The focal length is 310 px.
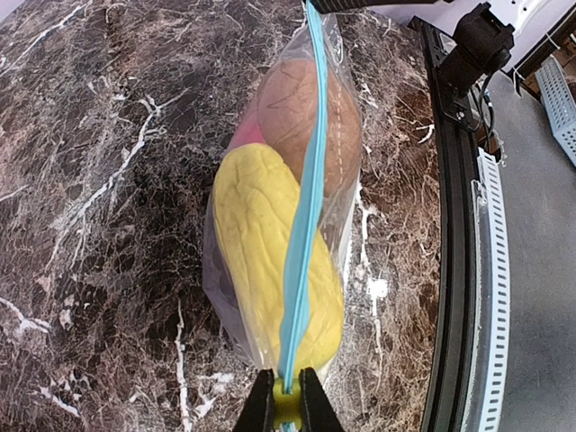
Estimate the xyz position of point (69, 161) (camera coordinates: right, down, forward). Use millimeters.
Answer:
(-199, -53, 243)

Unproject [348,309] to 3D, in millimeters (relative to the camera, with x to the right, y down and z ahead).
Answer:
(60, 80, 257)

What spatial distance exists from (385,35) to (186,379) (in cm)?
55.6

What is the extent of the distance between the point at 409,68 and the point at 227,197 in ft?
1.39

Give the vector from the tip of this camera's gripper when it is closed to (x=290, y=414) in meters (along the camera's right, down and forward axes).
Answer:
(0.000, 0.003, -0.016)

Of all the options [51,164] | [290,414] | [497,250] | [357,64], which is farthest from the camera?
[357,64]

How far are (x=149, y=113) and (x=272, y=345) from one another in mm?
261

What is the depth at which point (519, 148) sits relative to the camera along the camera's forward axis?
432 mm

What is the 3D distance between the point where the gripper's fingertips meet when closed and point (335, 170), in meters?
0.11

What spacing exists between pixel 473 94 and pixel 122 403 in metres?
0.61

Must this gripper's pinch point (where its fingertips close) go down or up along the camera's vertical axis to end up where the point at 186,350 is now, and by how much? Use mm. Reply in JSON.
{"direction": "down", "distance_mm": 47}

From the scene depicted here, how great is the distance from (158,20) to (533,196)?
63.1 centimetres

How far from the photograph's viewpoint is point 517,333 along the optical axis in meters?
0.29

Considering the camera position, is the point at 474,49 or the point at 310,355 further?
the point at 474,49

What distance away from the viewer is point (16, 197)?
21.6 centimetres

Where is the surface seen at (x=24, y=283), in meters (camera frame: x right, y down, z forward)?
(-0.216, 0.055, 0.195)

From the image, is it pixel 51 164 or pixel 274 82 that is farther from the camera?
pixel 51 164

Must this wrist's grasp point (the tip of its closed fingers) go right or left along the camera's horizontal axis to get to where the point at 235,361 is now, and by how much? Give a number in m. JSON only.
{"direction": "left", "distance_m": 0.037}

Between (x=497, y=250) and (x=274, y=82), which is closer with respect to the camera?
(x=274, y=82)

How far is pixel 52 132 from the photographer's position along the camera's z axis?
247mm

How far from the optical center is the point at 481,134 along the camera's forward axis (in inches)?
15.97

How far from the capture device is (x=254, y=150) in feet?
0.51

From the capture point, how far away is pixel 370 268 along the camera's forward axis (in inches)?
10.85

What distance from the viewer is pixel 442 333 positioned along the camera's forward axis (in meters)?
0.27

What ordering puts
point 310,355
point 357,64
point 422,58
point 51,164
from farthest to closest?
point 422,58
point 357,64
point 51,164
point 310,355

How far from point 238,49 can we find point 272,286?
326 millimetres

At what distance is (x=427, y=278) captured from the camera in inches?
11.29
